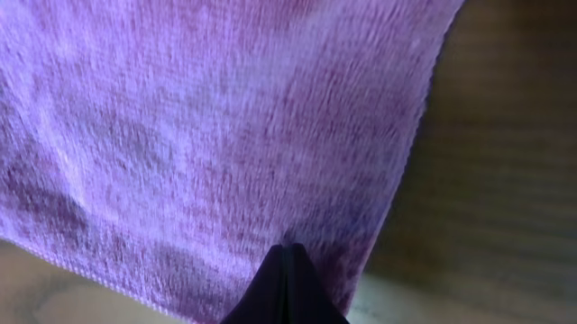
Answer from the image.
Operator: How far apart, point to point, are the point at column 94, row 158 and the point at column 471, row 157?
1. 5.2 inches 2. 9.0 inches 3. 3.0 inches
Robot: 1. 5.2 inches
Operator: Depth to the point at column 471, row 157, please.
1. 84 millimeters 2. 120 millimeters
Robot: 1. 84 millimeters
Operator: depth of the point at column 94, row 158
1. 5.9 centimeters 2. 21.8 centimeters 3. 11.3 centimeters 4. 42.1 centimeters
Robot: 3. 11.3 centimeters
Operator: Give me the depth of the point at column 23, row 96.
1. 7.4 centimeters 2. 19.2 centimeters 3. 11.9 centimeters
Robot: 3. 11.9 centimeters
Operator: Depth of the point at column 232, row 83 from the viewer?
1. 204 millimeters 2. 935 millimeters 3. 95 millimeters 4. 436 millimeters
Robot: 3. 95 millimeters
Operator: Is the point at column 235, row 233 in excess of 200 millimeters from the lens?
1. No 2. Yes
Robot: 1. No
